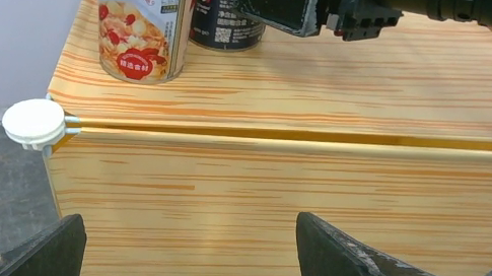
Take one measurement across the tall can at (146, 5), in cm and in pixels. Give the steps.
True span ≈ 6.3 cm
Edges: (98, 5), (194, 5)
Span in the image = 194 - 98 = 96 px
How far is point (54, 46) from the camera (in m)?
0.629
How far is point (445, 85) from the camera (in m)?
0.314
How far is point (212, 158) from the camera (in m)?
0.263
